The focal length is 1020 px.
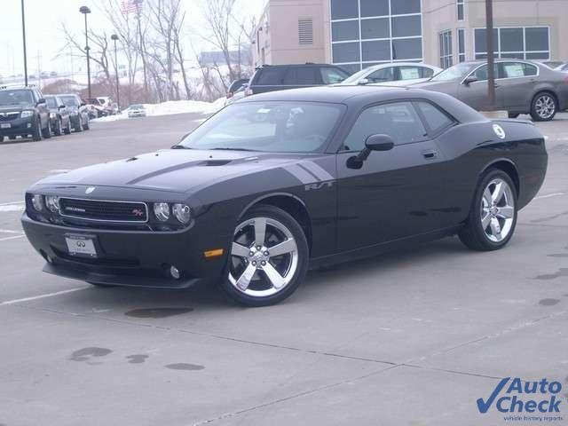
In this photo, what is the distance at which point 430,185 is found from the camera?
8086 mm

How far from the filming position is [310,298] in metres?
7.22

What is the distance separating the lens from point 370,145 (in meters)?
7.47

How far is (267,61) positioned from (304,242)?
61.3 meters

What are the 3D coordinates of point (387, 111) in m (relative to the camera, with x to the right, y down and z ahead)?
(0.82, -0.80, 8.09)

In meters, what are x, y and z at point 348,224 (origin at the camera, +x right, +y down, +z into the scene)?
(0.47, 0.08, 7.40)

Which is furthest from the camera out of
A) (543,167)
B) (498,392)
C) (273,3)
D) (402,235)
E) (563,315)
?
(273,3)

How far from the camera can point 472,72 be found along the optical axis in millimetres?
24641

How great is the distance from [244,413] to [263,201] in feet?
7.96

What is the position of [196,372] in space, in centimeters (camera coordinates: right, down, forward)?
(-47, 85, 544)

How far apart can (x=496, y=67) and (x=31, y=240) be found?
19358 millimetres

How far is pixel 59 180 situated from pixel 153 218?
1.13 m

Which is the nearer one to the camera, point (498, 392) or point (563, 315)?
point (498, 392)

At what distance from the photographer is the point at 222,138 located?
811 cm

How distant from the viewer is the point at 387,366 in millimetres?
5418

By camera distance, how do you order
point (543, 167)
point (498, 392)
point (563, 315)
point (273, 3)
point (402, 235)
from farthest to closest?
1. point (273, 3)
2. point (543, 167)
3. point (402, 235)
4. point (563, 315)
5. point (498, 392)

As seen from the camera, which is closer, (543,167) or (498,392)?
(498,392)

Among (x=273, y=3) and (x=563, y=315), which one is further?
(x=273, y=3)

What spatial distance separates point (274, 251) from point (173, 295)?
3.19ft

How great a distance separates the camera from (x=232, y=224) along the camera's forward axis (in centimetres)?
665

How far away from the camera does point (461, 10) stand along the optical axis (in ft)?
157

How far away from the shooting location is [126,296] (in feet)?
24.7

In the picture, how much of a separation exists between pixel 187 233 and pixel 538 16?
139ft
